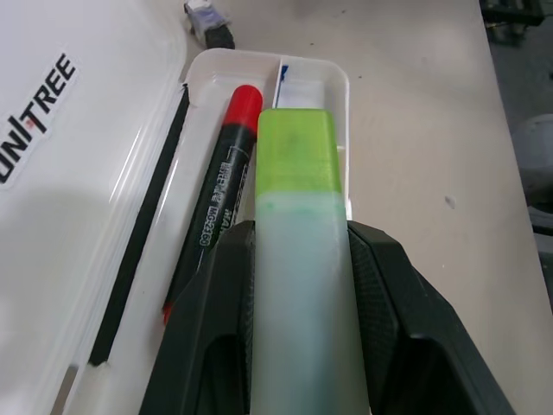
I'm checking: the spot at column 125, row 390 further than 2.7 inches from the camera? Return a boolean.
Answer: true
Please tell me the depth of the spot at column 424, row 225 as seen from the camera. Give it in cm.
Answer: Depth: 15 centimeters.
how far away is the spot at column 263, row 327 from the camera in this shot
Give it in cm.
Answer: Looks like 8 centimeters.
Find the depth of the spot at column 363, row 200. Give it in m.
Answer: Around 0.15 meters.
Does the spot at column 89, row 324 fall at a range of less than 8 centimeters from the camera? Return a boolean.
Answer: false
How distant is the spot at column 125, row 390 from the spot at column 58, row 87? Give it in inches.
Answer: My estimate is 4 inches.
